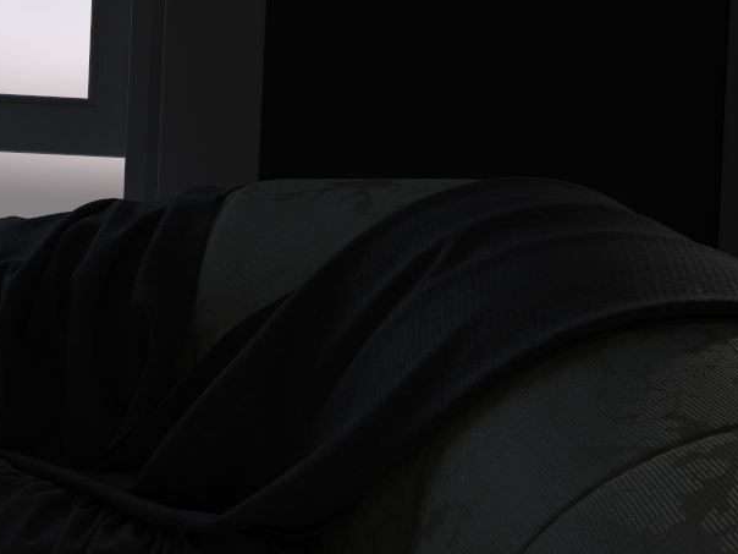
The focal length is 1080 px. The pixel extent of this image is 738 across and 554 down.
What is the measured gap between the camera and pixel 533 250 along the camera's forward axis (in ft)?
3.08

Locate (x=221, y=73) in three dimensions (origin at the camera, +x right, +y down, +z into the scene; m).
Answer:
(-0.26, -0.36, 1.91)

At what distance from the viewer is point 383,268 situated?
1067mm

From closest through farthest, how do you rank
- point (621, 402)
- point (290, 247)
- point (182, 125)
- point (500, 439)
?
1. point (621, 402)
2. point (500, 439)
3. point (290, 247)
4. point (182, 125)

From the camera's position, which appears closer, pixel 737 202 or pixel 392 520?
pixel 392 520

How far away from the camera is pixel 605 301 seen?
2.76 ft

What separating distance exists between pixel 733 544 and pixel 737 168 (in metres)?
1.71

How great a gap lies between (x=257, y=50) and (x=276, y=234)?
782mm

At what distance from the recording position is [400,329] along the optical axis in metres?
0.98

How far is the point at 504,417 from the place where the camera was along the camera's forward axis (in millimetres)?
808

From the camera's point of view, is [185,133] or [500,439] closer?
[500,439]

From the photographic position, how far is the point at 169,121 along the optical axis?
1901mm

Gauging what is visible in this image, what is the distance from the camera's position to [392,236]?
3.57 ft

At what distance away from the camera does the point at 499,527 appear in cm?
72

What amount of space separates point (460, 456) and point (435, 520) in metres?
0.05

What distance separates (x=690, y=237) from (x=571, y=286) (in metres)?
1.42

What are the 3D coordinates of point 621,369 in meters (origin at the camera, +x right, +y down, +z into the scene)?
(0.18, 0.06, 0.77)

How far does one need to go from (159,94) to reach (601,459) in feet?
4.68

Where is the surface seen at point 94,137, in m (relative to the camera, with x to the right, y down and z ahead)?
(-0.50, -0.26, 1.96)

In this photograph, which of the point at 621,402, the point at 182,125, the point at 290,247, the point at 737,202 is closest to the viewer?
the point at 621,402

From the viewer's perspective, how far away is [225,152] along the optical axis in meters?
1.92

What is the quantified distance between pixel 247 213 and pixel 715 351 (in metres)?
0.66

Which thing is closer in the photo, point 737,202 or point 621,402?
point 621,402
